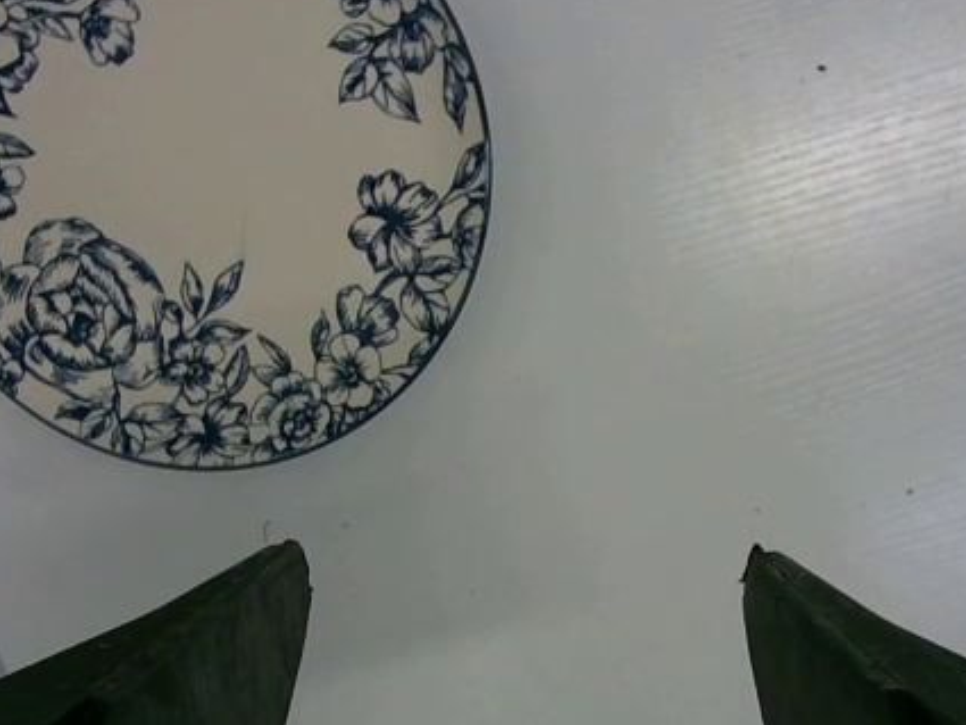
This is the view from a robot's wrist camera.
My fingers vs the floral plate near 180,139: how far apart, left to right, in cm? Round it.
left by 13 centimetres
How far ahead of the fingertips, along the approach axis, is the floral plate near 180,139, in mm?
217 millimetres
